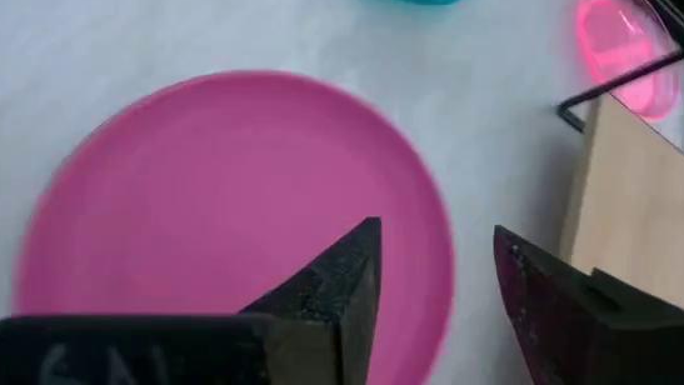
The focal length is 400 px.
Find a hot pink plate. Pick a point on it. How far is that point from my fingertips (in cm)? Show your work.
Where the fingertips would meet: pixel (432, 230), depth ≈ 10.9 cm
Hot pink plate: pixel (236, 170), depth ≈ 21.8 cm
Forward = object depth - fingertip depth = 21.8 - 10.9 = 10.9 cm
Right of the fingertips ≈ -9.5 cm
Down from the fingertips ≈ -1.4 cm
Distance = √(forward² + right² + down²) = √(10.9² + (-9.5)² + (-1.4)²) = 14.5 cm
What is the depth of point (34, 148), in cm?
18.1
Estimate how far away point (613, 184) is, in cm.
28.2
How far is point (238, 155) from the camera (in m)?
0.219
